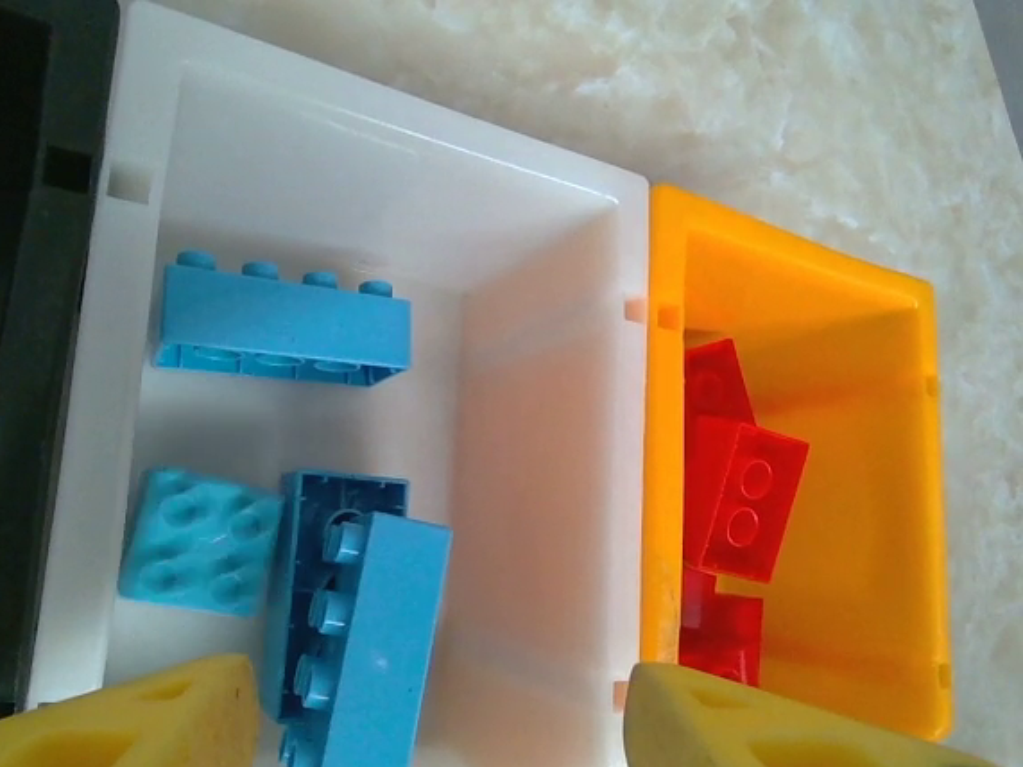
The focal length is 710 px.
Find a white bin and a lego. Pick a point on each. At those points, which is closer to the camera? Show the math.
White bin: pixel (253, 151), depth ≈ 15.3 cm
Lego: pixel (742, 473), depth ≈ 22.3 cm
Compare the depths: 15.3 < 22.3
Answer: white bin
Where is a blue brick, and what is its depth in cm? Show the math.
Location: (201, 547)
Edge pixels: (187, 606), (217, 480)
Span in the image = sqrt((217 - 187)^2 + (606 - 480)^2) = 130 px
True span ≈ 3.1 cm
Depth = focal length * true span / span in the image = 710 * 3.1 / 130 = 16.9 cm
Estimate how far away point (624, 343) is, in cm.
16.6
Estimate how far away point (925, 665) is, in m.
0.209
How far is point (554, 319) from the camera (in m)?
0.186
